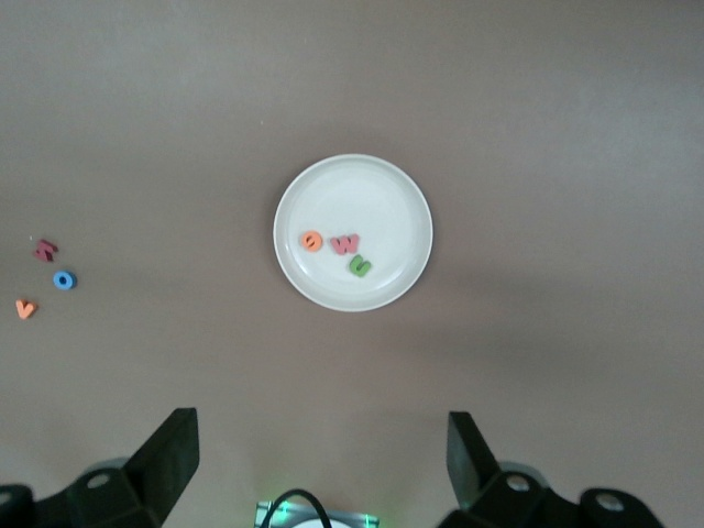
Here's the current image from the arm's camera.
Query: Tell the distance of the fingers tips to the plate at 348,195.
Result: The gap is 39.9 cm.
